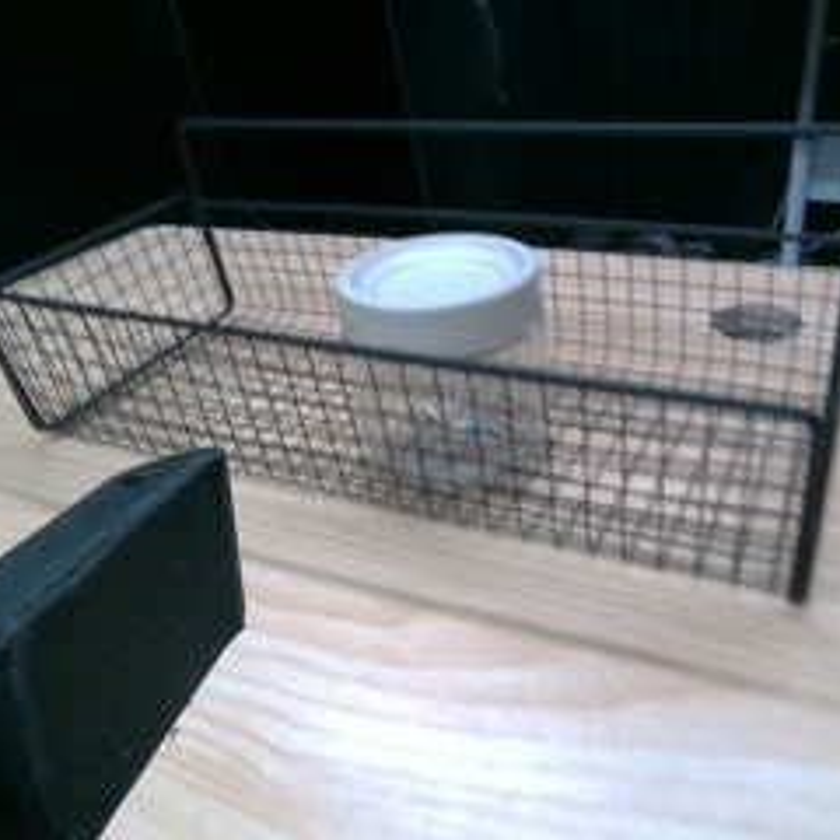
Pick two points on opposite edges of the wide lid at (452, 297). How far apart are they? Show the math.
Real size ≈ 7.4 cm
Endpoints: (337, 297), (540, 297)
Size in the image = 540 − 337 = 203 px
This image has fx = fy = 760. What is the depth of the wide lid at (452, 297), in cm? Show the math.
Distance from the camera = focal length × real size / size in the image = 760 × 7.4 / 203 = 27.7 cm
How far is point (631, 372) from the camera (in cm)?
39.0
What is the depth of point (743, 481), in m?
0.306
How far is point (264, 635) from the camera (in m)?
0.262
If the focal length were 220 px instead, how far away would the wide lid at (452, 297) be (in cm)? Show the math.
Distance from the camera = focal length × real size / size in the image = 220 × 7.4 / 203 = 8.0 cm
